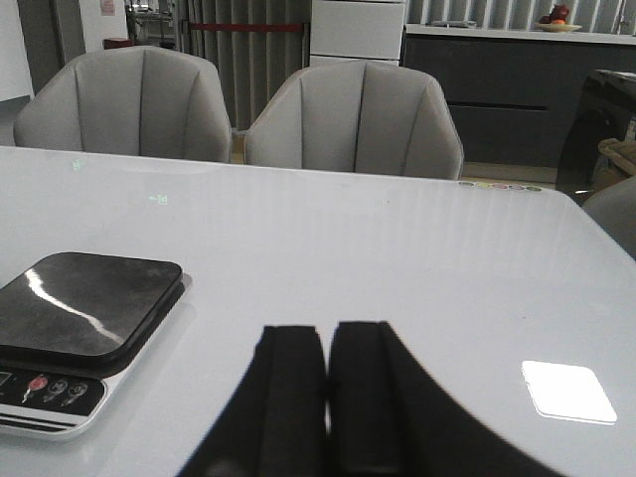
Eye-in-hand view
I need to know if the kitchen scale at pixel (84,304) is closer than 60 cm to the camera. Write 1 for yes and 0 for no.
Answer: 1
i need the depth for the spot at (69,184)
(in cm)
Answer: It's about 76.4 cm away.
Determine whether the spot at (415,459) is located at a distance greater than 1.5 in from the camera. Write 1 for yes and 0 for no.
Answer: 1
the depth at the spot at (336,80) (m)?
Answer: Its depth is about 1.143 m.
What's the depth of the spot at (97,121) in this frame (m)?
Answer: Roughly 1.171 m.
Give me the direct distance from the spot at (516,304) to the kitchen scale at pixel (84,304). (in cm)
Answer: That's roughly 40.1 cm.
